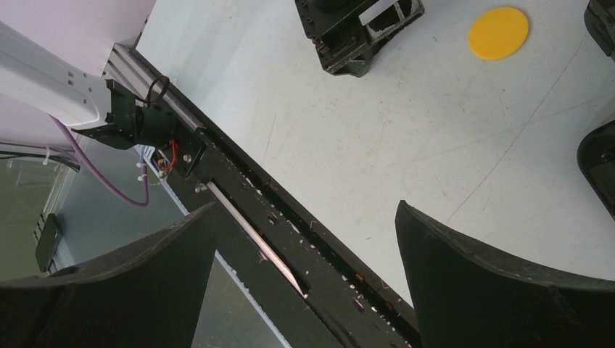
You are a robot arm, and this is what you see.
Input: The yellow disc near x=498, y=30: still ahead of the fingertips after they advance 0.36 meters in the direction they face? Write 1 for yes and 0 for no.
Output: 0
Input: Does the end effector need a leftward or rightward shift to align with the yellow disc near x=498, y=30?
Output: Right, that's it.
